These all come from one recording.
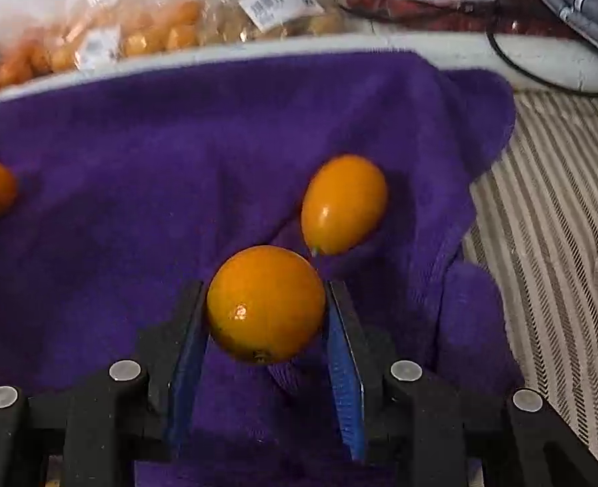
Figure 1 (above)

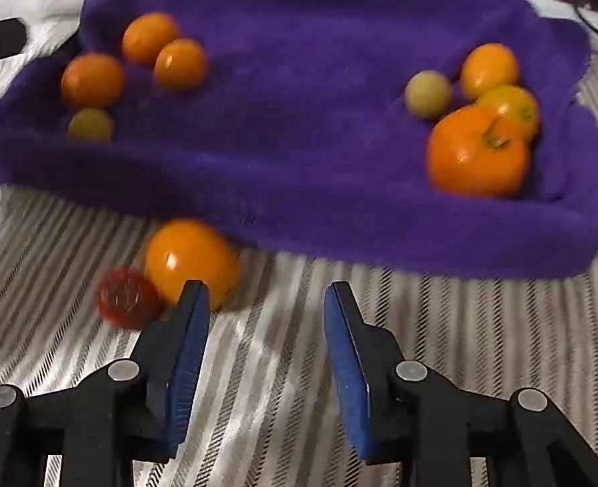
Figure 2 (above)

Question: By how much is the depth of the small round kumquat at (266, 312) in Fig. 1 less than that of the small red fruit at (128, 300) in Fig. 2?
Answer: 4.1 cm.

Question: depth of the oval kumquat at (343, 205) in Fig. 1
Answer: 15.4 cm.

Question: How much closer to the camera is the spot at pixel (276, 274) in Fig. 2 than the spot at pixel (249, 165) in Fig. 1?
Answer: 3.8 cm.

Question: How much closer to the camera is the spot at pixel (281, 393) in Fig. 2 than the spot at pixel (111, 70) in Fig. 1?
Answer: 10.2 cm.

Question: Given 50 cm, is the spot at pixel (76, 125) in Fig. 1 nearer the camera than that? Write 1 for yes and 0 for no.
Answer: 1

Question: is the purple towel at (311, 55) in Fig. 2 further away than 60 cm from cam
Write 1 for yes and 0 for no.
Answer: 0

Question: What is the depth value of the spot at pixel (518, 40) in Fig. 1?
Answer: 20.8 cm.

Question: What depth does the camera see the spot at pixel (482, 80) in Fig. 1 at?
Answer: 18.6 cm.

